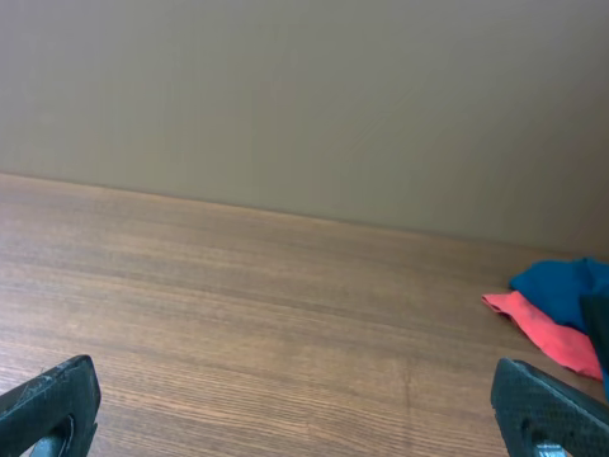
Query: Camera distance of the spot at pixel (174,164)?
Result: Roughly 0.617 m
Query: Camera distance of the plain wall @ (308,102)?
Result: Roughly 0.550 m
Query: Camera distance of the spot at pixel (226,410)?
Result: Roughly 0.306 m
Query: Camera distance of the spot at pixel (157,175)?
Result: Roughly 0.629 m
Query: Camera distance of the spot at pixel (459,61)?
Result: Roughly 0.506 m
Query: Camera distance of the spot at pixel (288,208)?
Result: Roughly 0.629 m
